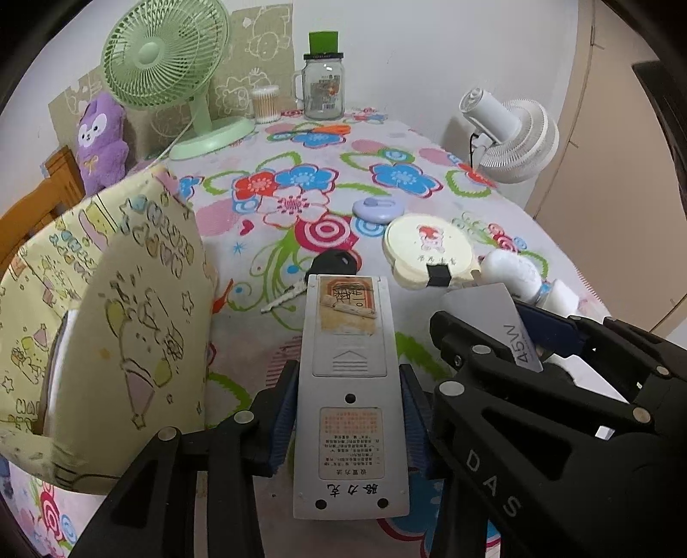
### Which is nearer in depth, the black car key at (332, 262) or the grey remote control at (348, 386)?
grey remote control

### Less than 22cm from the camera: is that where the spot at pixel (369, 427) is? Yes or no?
yes

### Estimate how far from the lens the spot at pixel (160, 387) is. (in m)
0.084

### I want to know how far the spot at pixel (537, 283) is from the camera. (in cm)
16.1

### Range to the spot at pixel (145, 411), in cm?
7.0

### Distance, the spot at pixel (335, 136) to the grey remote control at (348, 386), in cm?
38.4

